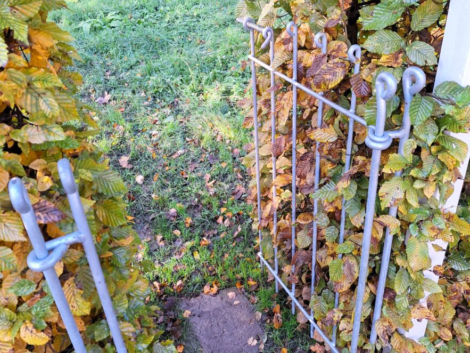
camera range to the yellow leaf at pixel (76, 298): 104.1 centimeters
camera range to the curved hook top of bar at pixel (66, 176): 87.9 centimeters
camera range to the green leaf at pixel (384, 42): 108.7 centimeters
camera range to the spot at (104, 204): 110.7 centimeters
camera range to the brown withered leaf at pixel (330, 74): 114.8 centimeters
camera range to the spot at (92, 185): 109.8 centimeters
